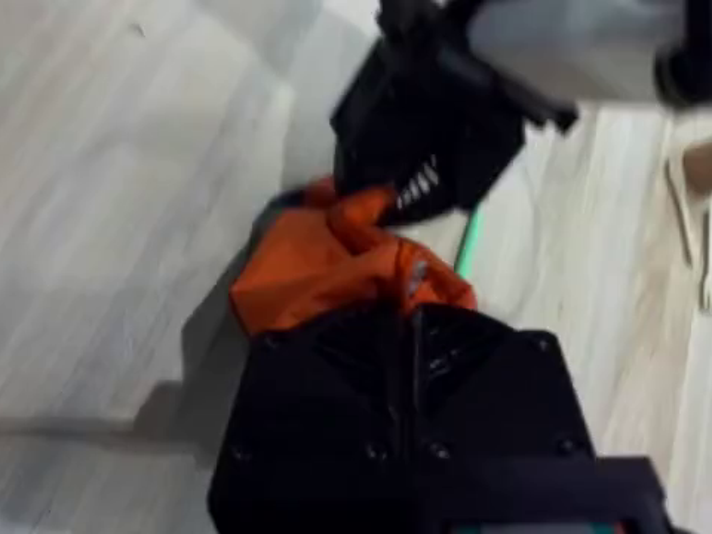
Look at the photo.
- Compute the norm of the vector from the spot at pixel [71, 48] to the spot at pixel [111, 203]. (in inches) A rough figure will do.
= 4
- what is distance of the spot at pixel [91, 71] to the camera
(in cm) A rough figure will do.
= 32
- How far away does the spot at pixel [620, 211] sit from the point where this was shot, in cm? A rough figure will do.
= 50
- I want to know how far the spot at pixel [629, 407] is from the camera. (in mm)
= 467
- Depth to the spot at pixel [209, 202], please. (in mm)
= 335
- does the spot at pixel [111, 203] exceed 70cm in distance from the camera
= No.
